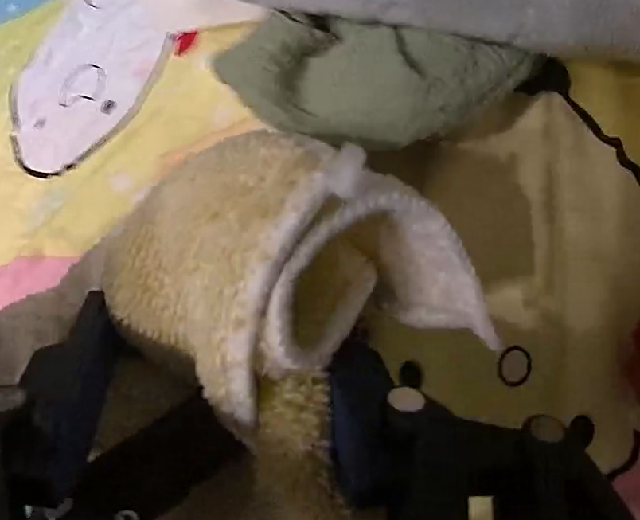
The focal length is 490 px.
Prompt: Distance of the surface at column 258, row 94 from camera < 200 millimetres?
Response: Yes.

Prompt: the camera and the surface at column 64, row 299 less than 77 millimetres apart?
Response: No.

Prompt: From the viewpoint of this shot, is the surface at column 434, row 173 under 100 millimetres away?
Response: No.

